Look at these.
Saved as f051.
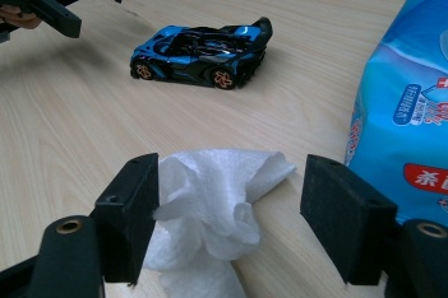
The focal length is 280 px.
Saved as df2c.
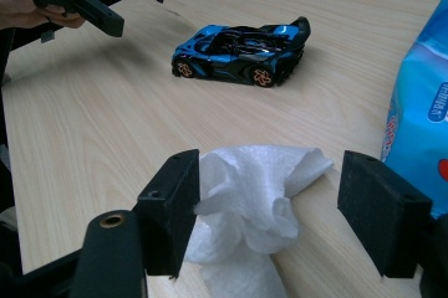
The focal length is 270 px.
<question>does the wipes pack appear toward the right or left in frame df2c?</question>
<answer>right</answer>
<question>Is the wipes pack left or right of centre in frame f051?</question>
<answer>right</answer>
